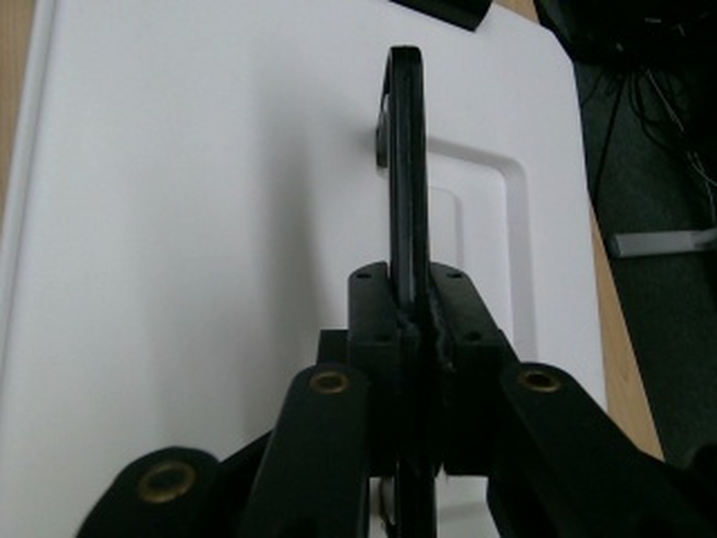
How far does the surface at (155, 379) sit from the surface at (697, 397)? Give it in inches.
66.9 in
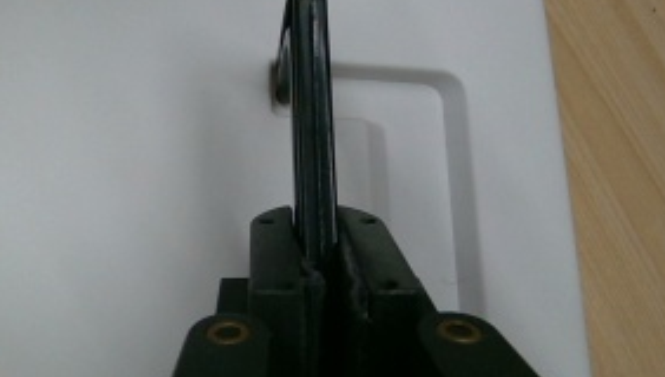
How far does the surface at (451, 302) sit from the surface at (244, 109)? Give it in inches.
3.7 in
